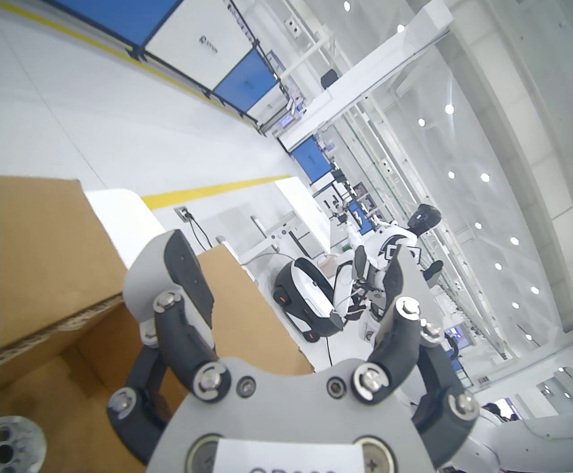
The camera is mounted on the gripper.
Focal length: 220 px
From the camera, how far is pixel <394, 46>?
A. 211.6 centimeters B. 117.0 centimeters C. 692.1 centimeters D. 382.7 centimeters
D
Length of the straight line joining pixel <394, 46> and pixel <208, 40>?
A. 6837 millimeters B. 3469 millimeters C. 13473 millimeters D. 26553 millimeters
B
